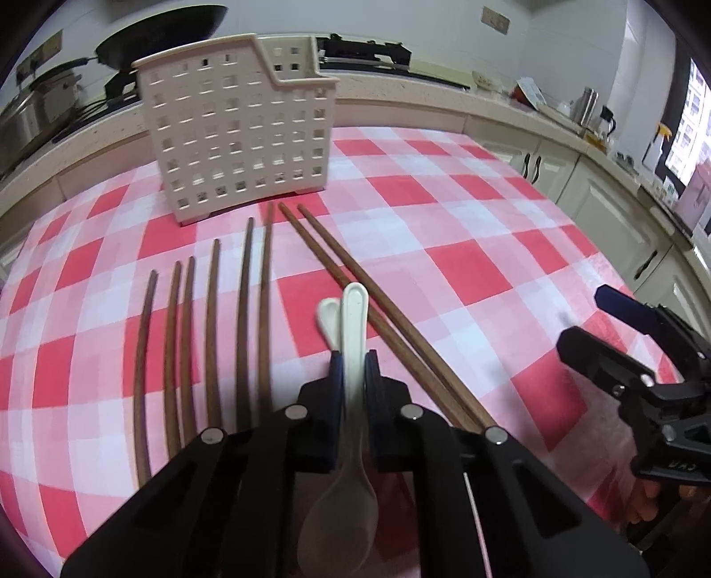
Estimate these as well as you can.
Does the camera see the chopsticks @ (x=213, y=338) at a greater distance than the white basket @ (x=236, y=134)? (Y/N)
N
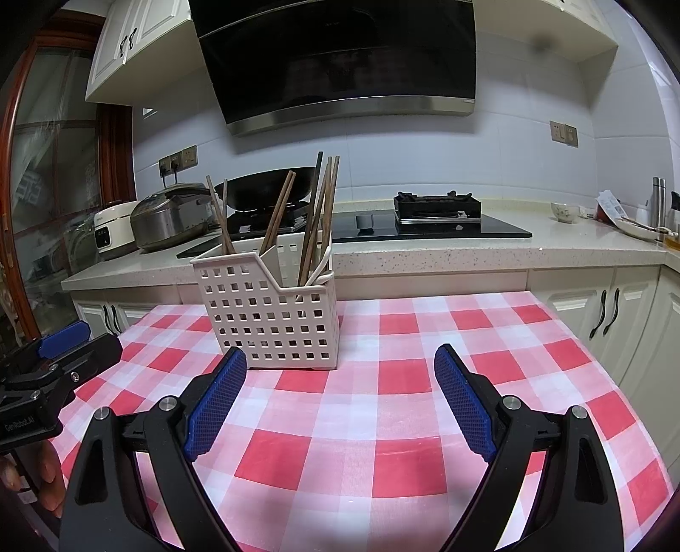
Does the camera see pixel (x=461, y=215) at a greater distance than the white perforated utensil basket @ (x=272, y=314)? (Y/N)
Y
